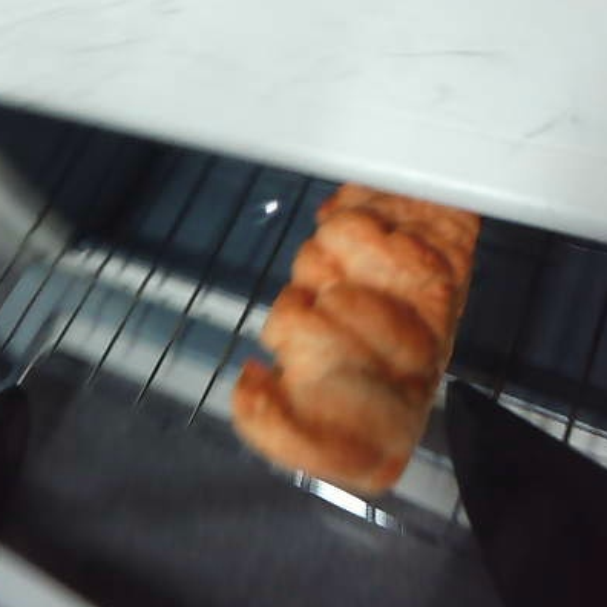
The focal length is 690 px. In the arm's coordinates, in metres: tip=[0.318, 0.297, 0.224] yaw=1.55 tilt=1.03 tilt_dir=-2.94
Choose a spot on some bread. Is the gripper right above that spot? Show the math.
Bread: pixel (357, 333)
Where the gripper would land: (398, 591)
Gap right in the image ~ 0.013 m (measured parallel to the ground, though from here the point appears left of the landing spot)
Gap up in the image ~ 0.046 m
Image right, in the arm's axes = (cos(yaw), sin(yaw)) = (cos(1.55), sin(1.55)) = (0.021, 1.000)
Image up, in the arm's axes = (-sin(yaw), cos(yaw)) = (-1.000, 0.021)
Move = gap right * image right + gap up * image up = 0.013 * (0.021, 1.000) + 0.046 * (-1.000, 0.021) = (-0.046, 0.014) m
Goal = tip + move = (0.318, 0.297) + (-0.046, 0.014) = (0.272, 0.311) m
Length of the move = sqrt((-0.046)**2 + 0.014**2) = 0.048 m
Lined up (within 0.02 m)? 0.048 >= 0.02, so no
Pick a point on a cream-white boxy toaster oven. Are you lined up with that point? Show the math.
Cream-white boxy toaster oven: pixel (129, 74)
Where the gripper would land: (398, 591)
Gap right in the image ~ -0.022 m
Gap up in the image ~ 0.077 m
Image right, in the arm's axes = (cos(yaw), sin(yaw)) = (cos(1.55), sin(1.55)) = (0.021, 1.000)
Image up, in the arm's axes = (-sin(yaw), cos(yaw)) = (-1.000, 0.021)
Move = gap right * image right + gap up * image up = -0.022 * (0.021, 1.000) + 0.077 * (-1.000, 0.021) = (-0.077, -0.020) m
Goal = tip + move = (0.318, 0.297) + (-0.077, -0.020) = (0.241, 0.277) m
Length of the move = sqrt((-0.077)**2 + (-0.020)**2) = 0.080 m
Lined up (within 0.02 m)? 0.080 >= 0.02, so no
